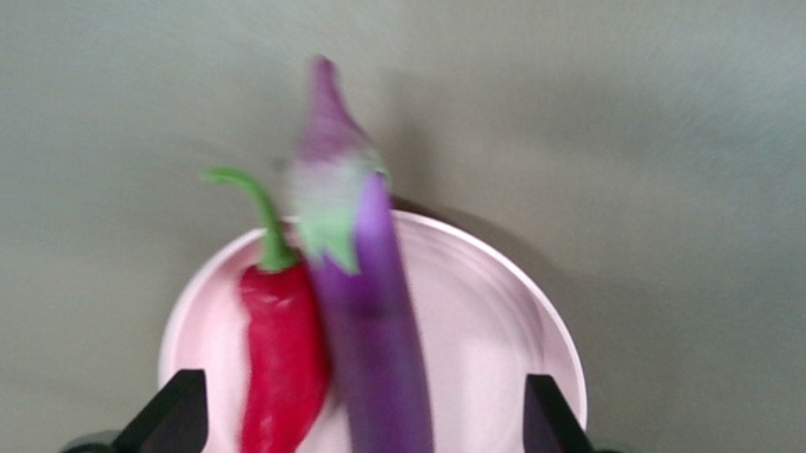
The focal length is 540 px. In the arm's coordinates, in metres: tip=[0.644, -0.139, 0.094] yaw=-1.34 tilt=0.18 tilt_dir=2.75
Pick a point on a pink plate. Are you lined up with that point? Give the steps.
Pink plate: pixel (494, 333)
Where the gripper would land: (385, 337)
Gap right in the picture ≈ 0.044 m
Gap up in the picture ≈ -0.020 m
Picture right, in the arm's axes = (cos(yaw), sin(yaw)) = (cos(-1.34), sin(-1.34)) = (0.229, -0.973)
Picture up, in the arm's axes = (-sin(yaw), cos(yaw)) = (0.973, 0.229)
Move = gap right * picture right + gap up * picture up = 0.044 * (0.229, -0.973) + (-0.020) * (0.973, 0.229) = (-0.009, -0.047) m
Target = tip + move = (0.644, -0.139) + (-0.009, -0.047) = (0.635, -0.186) m
Length of the move = sqrt((-0.009)^2 + (-0.047)^2) = 0.048 m
Lined up (within 0.02 m)? 0.048 >= 0.02, so no
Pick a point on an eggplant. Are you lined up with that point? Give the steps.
Eggplant: pixel (374, 363)
Where the gripper would land: (385, 337)
Gap right in the picture ≈ -0.005 m
Gap up in the picture ≈ -0.011 m
Picture right, in the arm's axes = (cos(yaw), sin(yaw)) = (cos(-1.34), sin(-1.34)) = (0.229, -0.973)
Picture up, in the arm's axes = (-sin(yaw), cos(yaw)) = (0.973, 0.229)
Move = gap right * picture right + gap up * picture up = -0.005 * (0.229, -0.973) + (-0.011) * (0.973, 0.229) = (-0.012, 0.002) m
Target = tip + move = (0.644, -0.139) + (-0.012, 0.002) = (0.632, -0.137) m
Length of the move = sqrt((-0.012)^2 + 0.002^2) = 0.012 m
Lined up (within 0.02 m)? 0.012 < 0.02, so yes
